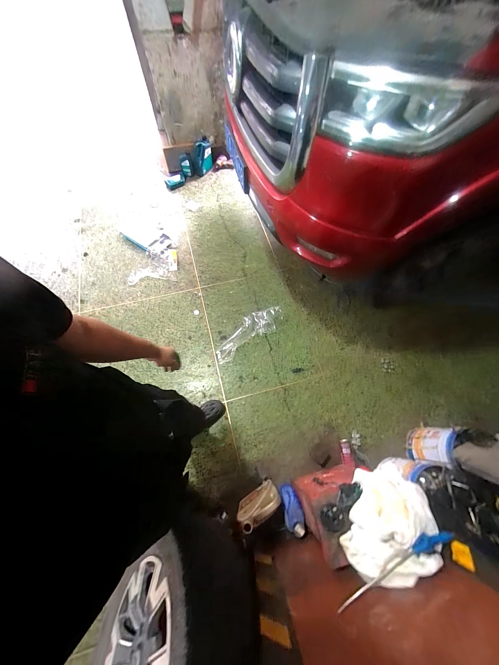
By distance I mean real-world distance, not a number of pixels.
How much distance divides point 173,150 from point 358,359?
2.15m

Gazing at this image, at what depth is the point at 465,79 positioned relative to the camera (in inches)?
22.85

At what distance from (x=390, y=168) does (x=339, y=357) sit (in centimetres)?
105.7

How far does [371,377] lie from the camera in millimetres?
1486

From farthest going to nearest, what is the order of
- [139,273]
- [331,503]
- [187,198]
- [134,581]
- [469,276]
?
[187,198], [139,273], [469,276], [134,581], [331,503]

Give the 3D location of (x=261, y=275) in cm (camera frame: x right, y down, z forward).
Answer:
(8.8, -42.8, 172.7)

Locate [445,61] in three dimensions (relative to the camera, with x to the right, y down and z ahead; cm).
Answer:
(51.5, -71.2, 60.3)

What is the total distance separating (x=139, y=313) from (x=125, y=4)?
6.101 feet

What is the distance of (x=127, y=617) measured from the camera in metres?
0.85

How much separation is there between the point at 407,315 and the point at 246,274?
112.2cm

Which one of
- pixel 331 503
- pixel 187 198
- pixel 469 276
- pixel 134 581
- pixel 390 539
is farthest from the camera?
pixel 187 198

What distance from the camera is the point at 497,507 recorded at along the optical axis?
3.122ft

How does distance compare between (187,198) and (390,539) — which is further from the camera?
(187,198)

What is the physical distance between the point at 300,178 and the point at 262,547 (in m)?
1.63

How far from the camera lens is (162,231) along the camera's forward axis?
1.79 metres

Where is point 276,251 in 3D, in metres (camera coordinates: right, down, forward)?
(0.207, -0.625, 1.781)

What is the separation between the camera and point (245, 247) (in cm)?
181.2

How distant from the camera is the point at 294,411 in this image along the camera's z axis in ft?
4.56

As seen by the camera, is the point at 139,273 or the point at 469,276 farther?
the point at 139,273

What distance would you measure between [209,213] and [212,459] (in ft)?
5.95

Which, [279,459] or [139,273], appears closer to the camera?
[279,459]

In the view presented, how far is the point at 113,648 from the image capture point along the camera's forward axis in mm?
823

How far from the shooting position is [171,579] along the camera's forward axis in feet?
2.45
